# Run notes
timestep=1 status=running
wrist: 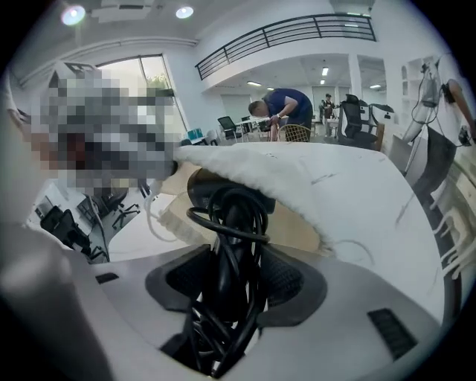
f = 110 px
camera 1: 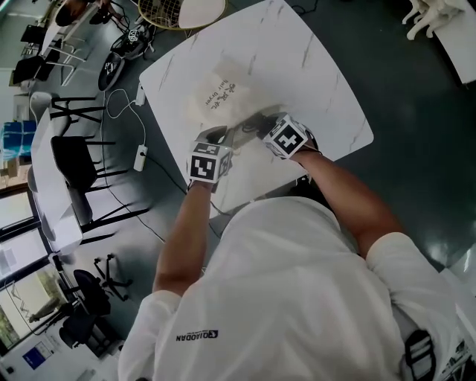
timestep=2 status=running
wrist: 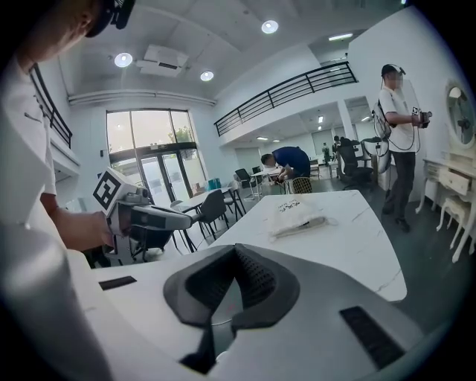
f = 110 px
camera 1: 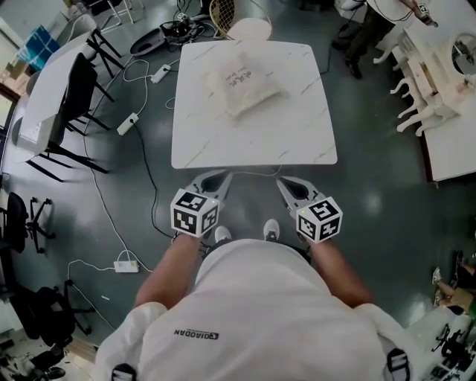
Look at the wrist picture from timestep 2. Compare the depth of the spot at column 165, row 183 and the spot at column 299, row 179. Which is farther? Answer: The spot at column 165, row 183
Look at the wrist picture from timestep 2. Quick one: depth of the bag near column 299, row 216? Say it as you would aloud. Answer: Four hundred fifty-two millimetres
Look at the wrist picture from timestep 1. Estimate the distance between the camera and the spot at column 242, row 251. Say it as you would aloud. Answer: Eighty-nine millimetres
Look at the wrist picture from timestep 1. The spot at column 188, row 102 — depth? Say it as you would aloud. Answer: Three thousand seven hundred thirteen millimetres
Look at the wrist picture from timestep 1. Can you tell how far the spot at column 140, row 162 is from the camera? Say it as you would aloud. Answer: Eighty-four millimetres
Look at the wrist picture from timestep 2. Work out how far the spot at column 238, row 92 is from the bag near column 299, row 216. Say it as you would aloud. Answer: Five thousand nine hundred forty-six millimetres
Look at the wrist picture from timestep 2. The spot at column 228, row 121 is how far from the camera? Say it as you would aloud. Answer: Five thousand one hundred twenty-four millimetres
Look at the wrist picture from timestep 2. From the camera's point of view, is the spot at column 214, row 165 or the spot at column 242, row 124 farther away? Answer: The spot at column 214, row 165
